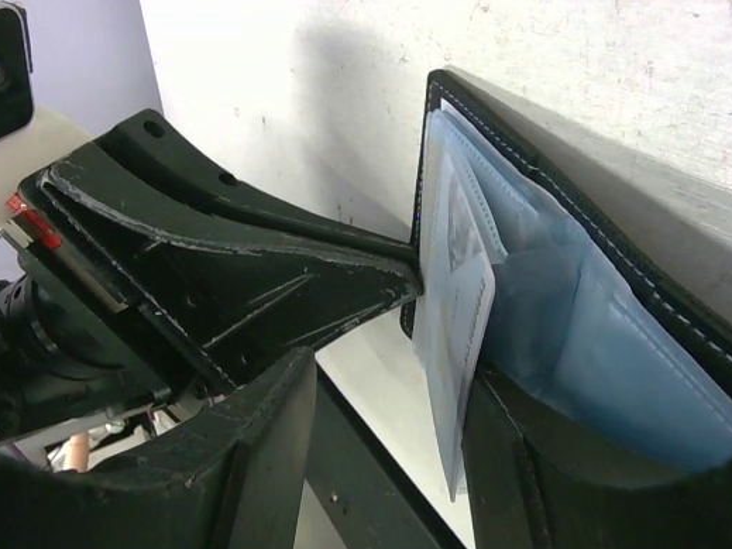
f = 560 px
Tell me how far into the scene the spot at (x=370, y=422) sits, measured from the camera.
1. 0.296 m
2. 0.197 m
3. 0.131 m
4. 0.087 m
1.
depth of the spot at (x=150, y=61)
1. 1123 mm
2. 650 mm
2.
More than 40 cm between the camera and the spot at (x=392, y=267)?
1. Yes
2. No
2.
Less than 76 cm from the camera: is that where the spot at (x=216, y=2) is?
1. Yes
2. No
1.
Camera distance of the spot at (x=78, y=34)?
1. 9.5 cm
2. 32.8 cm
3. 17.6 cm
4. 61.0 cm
4.
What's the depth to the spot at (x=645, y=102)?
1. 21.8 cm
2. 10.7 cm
2.
